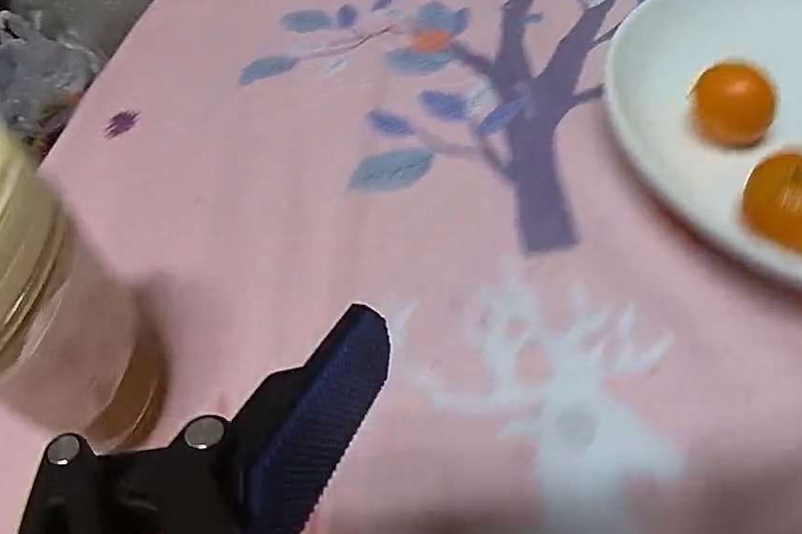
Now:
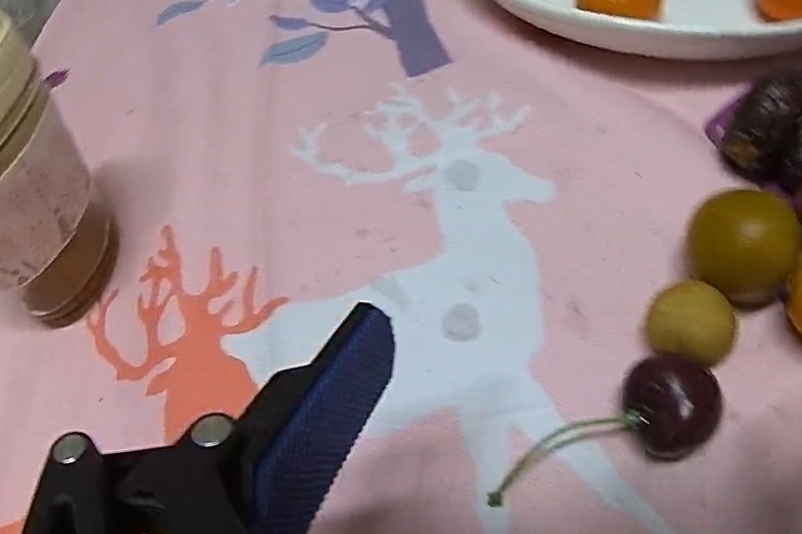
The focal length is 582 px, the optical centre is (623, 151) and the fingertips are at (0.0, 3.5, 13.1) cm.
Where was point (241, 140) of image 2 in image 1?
[315, 301]
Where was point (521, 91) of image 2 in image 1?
[660, 317]
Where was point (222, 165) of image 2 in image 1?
[291, 329]
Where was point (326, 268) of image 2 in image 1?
[403, 515]
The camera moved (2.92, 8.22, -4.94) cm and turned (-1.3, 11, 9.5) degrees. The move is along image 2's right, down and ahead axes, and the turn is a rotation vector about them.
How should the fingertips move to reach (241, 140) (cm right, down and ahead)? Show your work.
Match in image 1: (315, 301)
Lens distortion: too large to triangulate
Estimated depth ~ 22.8 cm
Right of the camera ~ -17.7 cm
Down from the camera ~ -0.5 cm
Offset = (right, down, depth) - fingertips = (-17.7, -0.5, 22.8) - (0.0, 3.5, 13.1) = (-17.7, -4.0, 9.7) cm
Is that point where the fingertips would close? no
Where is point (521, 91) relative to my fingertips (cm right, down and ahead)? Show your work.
Match in image 1: (660, 317)
Lens distortion: small
Corrected for the turn = (660, 317) rotated by (1.3, -11, -9.5) degrees = (574, 304)
Parallax in y = 304 - 91 = 213 px
Pixels from centre = 304 - 151 = 153 px
Depth = (focal length * move down - pixels from centre * move ahead) / parallax = (582 * 8.22 - 153 * (-4.94)) / 213 = (4784.04 - (-755.82)) / 213 = 5539.86 / 213 = 26.0 cm
Right of the camera = (x - centre x) * depth / focal length = (521 - 623) * 26.0 / 582 = -4.6 cm
Down from the camera = (y - centre y) * depth / focal length = (91 - 151) * 26.0 / 582 = -2.7 cm
Offset = (right, down, depth) - fingertips = (-4.6, -2.7, 26.0) - (0.0, 3.5, 13.1) = (-4.6, -6.2, 12.9) cm
Is that point where the fingertips would close? no
